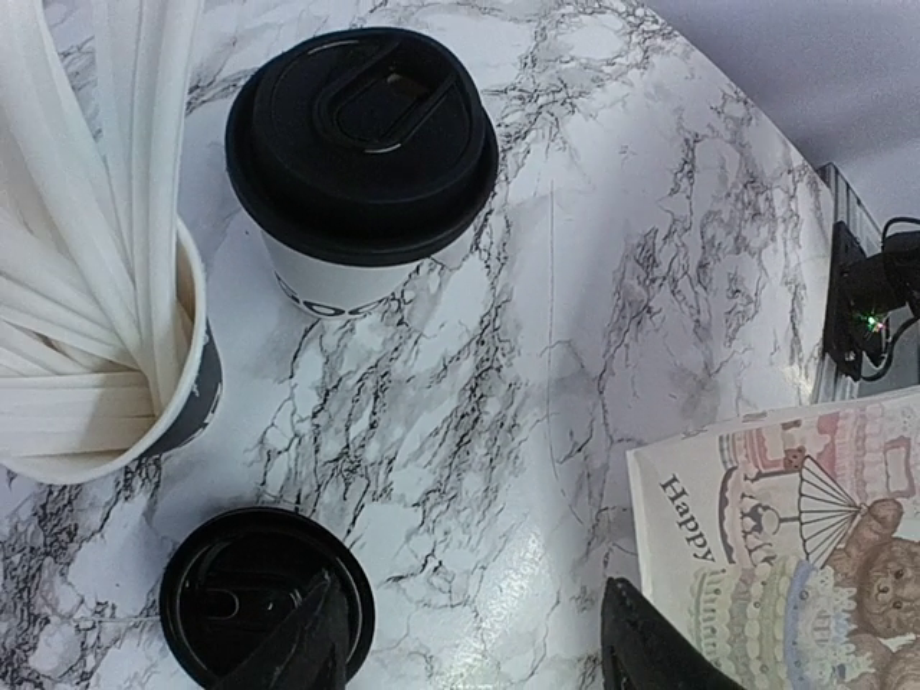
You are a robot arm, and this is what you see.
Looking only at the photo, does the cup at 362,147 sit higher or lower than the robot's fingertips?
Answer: The cup at 362,147 is higher in the photo.
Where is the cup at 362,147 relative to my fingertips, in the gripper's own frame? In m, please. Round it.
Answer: It's 0.03 m left, 0.09 m up and 0.08 m forward.
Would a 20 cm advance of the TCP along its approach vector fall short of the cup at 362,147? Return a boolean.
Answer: False
